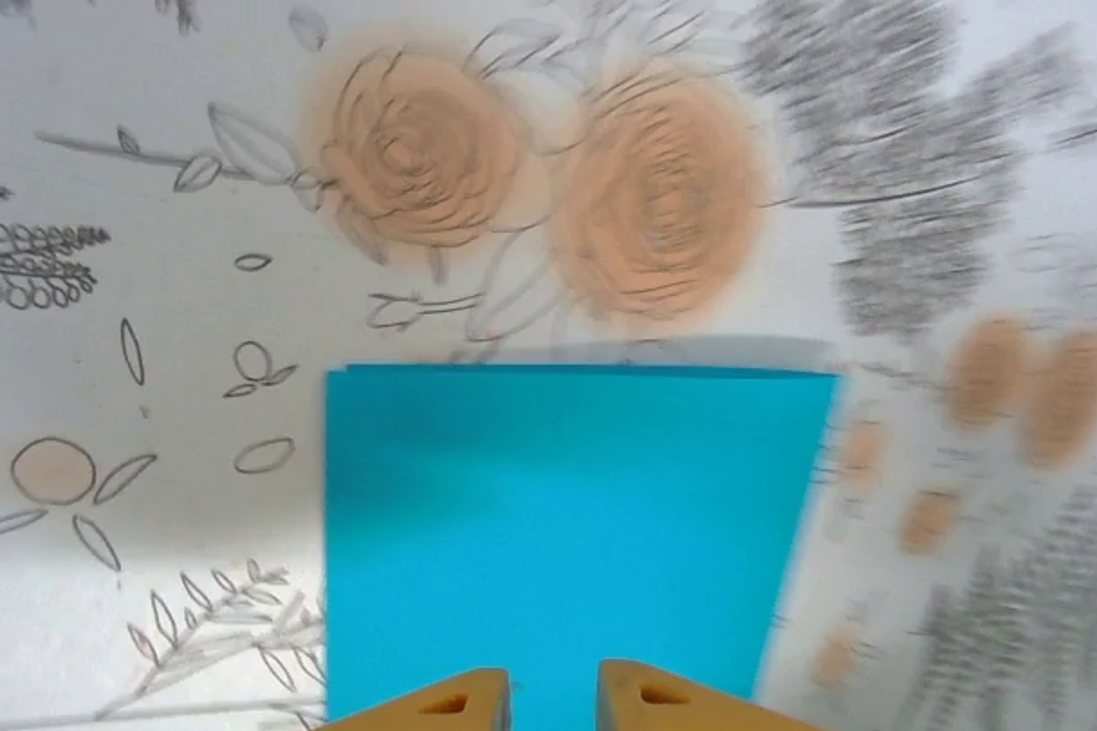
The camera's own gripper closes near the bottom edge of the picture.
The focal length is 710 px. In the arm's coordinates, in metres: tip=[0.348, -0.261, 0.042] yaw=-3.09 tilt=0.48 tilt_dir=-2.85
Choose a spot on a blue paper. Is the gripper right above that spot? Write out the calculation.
Blue paper: pixel (536, 522)
Spot straight below the gripper: (462, 577)
Error right in the picture ≈ 0.013 m
Error up in the picture ≈ 0.008 m
Picture right, in the arm's axes = (cos(yaw), sin(yaw)) = (cos(-3.09), sin(-3.09)) = (-0.999, -0.052)
Picture up, in the arm's axes = (-sin(yaw), cos(yaw)) = (0.052, -0.999)
Move = error right × picture right + error up × picture up = 0.013 × (-0.999, -0.052) + 0.008 × (0.052, -0.999) = (-0.013, -0.009) m
Target = tip + move = (0.348, -0.261) + (-0.013, -0.009) = (0.335, -0.270) m
Distance to move = √((-0.013)² + (-0.009)²) = 0.016 m
Lined up (within 0.02 m)? 0.016 < 0.02, so yes
